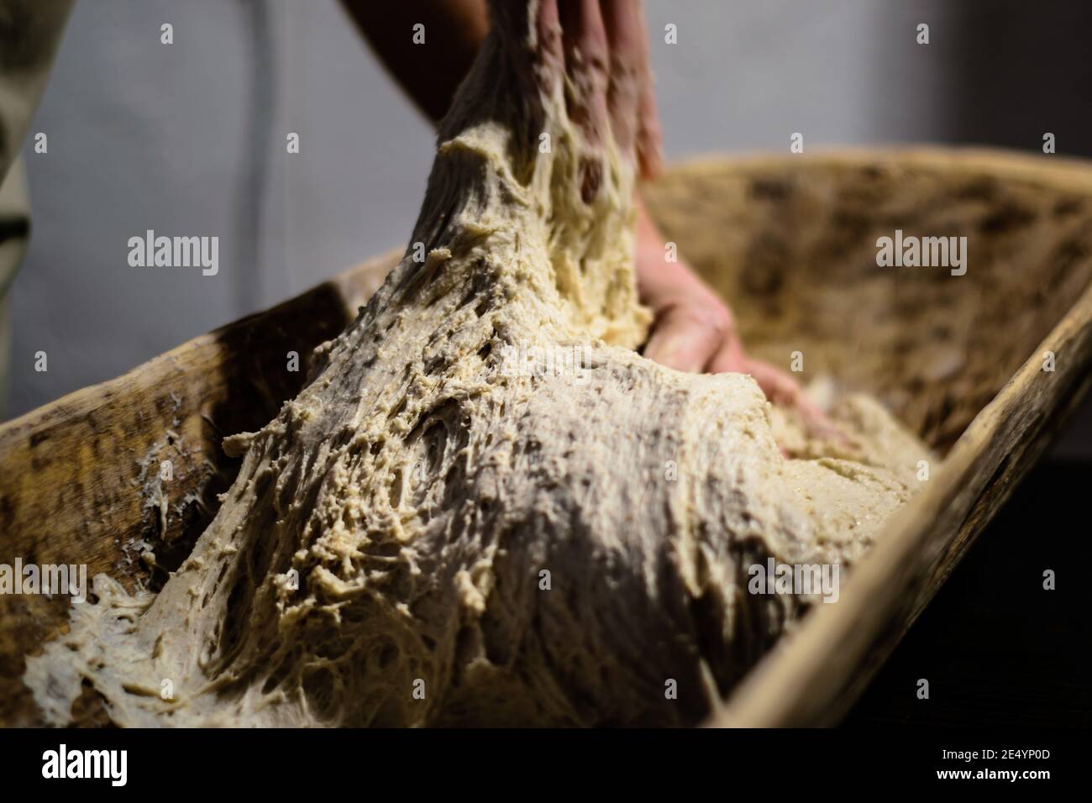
Tell me the distance between the camera and the sticky dough located at 490,493. About 78.9 cm from the camera.
